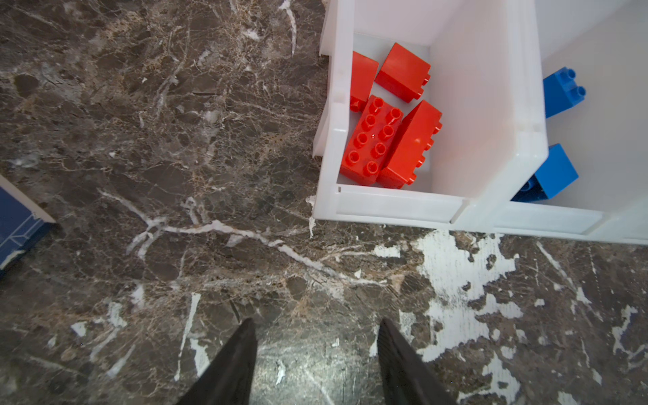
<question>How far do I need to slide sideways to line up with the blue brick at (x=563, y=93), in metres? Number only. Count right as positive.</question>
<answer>0.214</answer>
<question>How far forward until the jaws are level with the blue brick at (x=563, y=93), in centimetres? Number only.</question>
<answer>14.8</answer>
